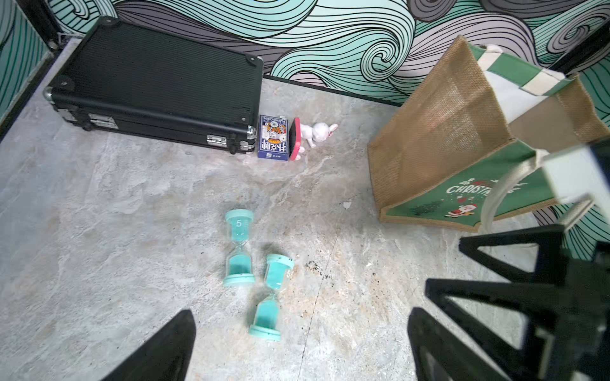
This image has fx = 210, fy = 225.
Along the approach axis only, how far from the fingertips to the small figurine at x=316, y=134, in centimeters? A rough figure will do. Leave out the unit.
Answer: 39
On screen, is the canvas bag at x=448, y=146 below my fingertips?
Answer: no
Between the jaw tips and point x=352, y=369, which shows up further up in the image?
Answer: the jaw tips
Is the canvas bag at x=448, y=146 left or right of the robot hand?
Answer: right
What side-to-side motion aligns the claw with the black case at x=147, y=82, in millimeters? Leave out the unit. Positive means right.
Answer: -252
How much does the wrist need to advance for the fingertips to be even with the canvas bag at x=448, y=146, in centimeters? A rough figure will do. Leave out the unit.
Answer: 24
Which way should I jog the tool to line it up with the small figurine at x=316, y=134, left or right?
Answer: right
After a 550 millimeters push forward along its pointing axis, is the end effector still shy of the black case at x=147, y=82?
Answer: no
